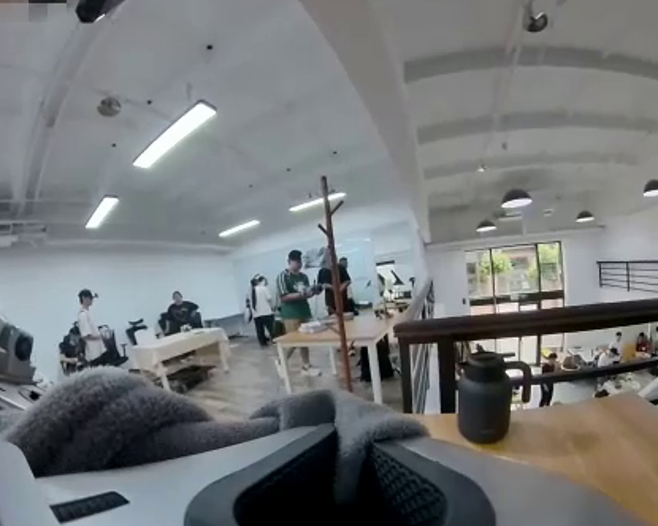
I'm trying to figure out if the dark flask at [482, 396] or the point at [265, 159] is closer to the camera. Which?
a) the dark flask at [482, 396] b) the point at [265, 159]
a
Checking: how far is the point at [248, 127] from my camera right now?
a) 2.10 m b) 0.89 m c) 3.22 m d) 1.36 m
c
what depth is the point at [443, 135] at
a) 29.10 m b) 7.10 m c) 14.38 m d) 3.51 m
d
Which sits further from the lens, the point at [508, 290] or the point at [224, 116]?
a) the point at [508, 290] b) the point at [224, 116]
a
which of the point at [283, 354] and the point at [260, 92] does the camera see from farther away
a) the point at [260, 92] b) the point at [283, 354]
a
